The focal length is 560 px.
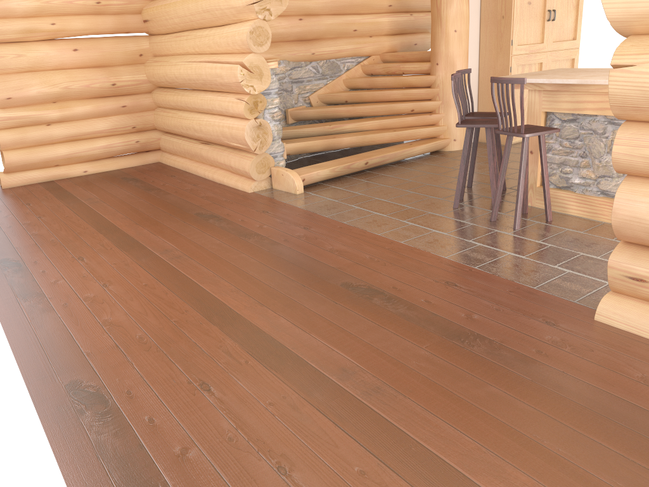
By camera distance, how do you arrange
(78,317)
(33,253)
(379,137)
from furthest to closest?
(379,137) > (33,253) > (78,317)

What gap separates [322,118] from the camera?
847 centimetres

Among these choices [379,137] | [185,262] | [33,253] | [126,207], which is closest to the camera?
[185,262]

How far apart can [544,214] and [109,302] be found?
13.1ft

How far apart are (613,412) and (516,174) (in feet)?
15.6

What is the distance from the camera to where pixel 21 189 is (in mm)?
7958

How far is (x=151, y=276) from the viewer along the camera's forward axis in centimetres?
458

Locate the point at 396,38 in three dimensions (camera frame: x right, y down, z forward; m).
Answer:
(1.18, -3.36, 9.21)

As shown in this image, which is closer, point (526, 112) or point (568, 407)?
point (568, 407)

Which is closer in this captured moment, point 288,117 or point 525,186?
point 525,186

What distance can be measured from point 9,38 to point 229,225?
472 centimetres

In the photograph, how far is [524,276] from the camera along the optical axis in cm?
410

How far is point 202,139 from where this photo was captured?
793 centimetres

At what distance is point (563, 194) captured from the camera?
537cm

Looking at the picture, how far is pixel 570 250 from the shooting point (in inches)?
178

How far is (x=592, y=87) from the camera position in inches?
191

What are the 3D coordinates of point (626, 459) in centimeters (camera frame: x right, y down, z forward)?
(125, 90, 233)

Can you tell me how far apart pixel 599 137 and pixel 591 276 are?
1599 mm

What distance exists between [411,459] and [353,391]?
562 millimetres

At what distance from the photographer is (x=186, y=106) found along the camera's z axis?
7994 millimetres

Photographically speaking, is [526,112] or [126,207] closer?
[126,207]

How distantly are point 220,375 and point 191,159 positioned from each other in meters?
5.84

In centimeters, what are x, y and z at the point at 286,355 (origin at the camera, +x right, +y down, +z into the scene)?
(-22, 65, 328)
